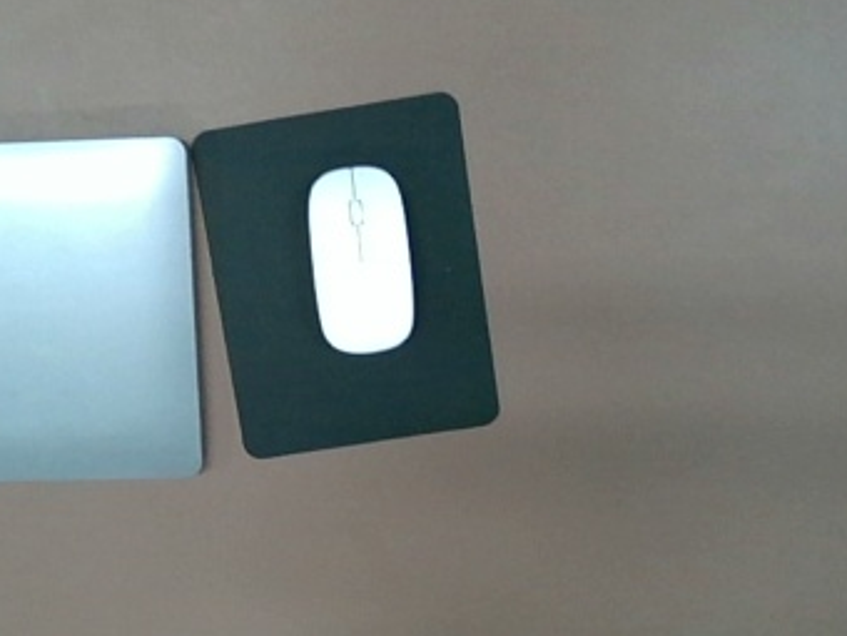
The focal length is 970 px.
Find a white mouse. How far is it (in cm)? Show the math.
Location: (352, 208)
Edges: (351, 169), (371, 352)
Apparent span = √((371 − 351)² + (352 − 169)²) = 184 px
Physical span ≈ 11.2 cm
Distance from the camera = focal length × physical span ÷ apparent span = 970 × 11.2 ÷ 184 = 59.0 cm
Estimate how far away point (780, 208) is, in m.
0.593
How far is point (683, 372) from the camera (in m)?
0.610
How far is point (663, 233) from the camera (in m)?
0.597
